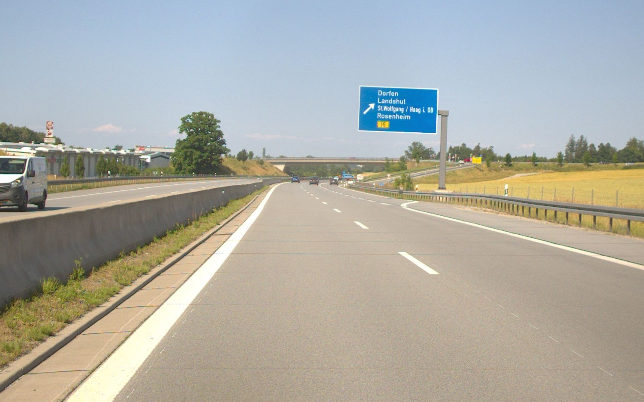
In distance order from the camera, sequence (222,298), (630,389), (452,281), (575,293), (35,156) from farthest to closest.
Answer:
(35,156)
(452,281)
(575,293)
(222,298)
(630,389)

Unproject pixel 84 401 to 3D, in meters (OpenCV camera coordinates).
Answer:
(-1.59, 1.34, 8.71)

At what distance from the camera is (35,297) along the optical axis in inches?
563

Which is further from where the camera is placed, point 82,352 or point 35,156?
point 35,156

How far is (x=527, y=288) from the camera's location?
17920mm

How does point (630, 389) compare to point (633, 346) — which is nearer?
point (630, 389)

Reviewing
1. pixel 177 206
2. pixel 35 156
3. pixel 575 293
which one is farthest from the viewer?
pixel 35 156

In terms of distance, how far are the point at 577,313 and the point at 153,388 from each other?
675 centimetres

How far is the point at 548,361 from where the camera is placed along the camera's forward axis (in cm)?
1079

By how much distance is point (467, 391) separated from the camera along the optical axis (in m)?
9.22

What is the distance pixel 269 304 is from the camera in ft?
50.1

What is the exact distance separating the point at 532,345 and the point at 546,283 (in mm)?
6907

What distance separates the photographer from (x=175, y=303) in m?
15.1

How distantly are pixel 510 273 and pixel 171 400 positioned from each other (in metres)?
12.5

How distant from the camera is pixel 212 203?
44109 millimetres

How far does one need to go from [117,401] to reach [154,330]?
3.90m

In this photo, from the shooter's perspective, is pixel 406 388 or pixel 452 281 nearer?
pixel 406 388

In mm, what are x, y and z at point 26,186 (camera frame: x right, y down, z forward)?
(-10484, -510, 46096)

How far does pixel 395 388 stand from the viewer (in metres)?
9.44

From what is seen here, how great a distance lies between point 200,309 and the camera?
48.2ft

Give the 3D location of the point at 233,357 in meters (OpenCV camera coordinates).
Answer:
(-0.74, 1.30, 10.86)

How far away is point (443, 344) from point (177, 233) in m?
18.5

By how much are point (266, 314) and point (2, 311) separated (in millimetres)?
2912
